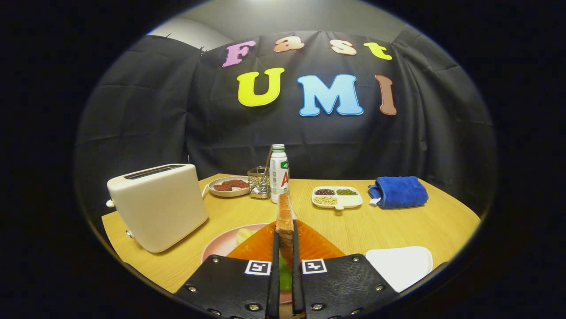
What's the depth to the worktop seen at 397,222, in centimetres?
27 cm.

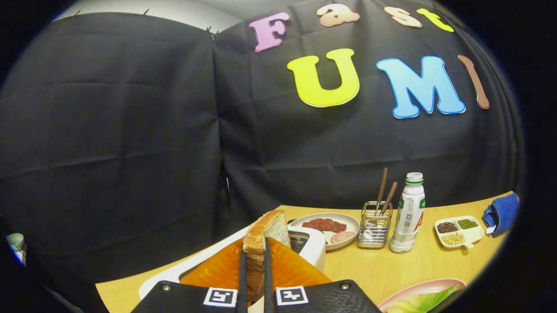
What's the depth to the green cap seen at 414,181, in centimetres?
29 cm.

